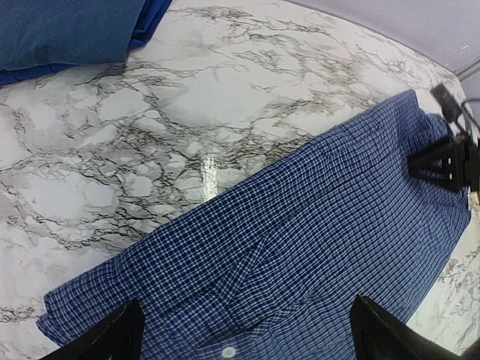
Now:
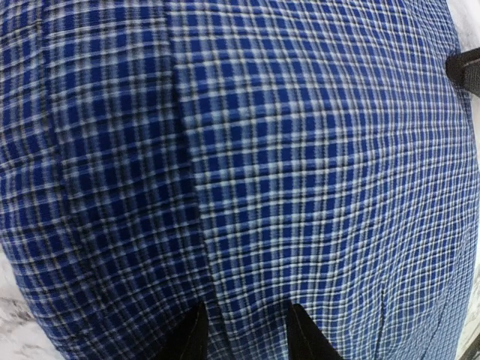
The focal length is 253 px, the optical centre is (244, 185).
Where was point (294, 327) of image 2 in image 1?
on the gripper
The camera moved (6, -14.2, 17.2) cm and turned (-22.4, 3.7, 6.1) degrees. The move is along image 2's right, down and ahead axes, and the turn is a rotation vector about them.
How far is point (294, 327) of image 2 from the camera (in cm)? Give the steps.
In image 1: it moves with the camera, so can't triangulate
Depth ≈ 7.7 cm
